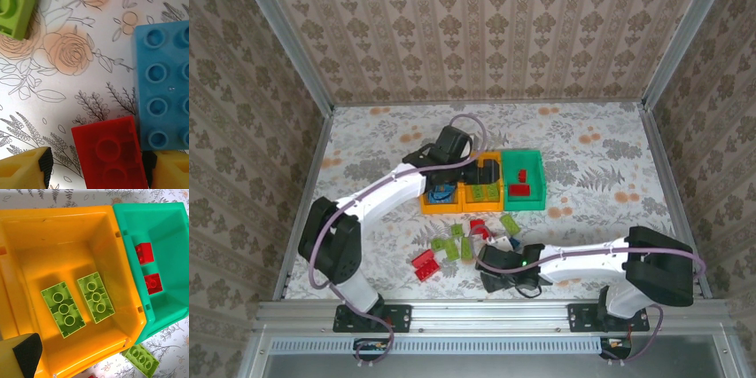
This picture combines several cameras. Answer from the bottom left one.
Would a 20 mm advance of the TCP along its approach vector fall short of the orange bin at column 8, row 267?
Yep.
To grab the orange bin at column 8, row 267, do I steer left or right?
left
